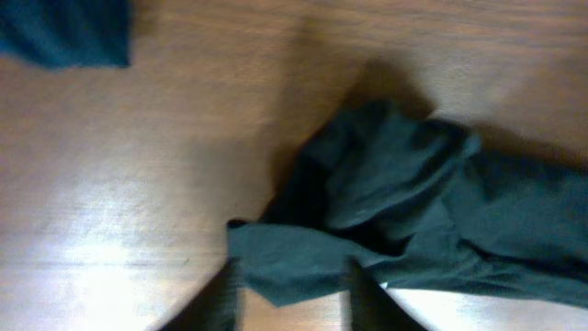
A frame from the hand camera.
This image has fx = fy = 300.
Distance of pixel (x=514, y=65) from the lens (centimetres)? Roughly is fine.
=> Somewhere near 16 centimetres.
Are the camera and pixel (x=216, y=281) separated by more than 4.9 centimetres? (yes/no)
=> yes
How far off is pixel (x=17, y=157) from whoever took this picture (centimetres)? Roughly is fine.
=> It's roughly 17 centimetres from the lens.
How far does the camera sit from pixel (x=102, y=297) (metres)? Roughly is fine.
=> Close to 0.23 metres.
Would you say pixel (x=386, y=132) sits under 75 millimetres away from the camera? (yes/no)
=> no
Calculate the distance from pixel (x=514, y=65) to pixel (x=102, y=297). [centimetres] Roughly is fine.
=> roughly 32 centimetres
